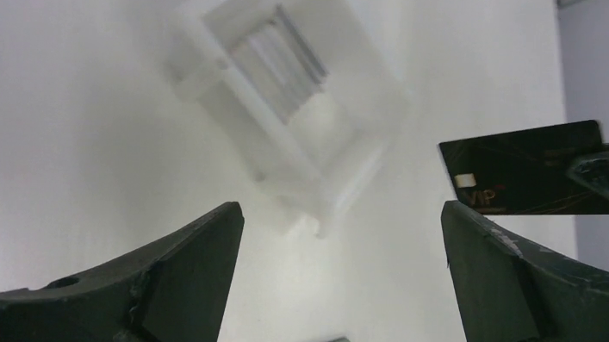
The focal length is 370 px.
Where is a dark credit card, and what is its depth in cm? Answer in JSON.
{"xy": [506, 167], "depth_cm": 20.7}
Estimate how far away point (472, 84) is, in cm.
47.2
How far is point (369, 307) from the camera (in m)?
0.345
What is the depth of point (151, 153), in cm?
24.2
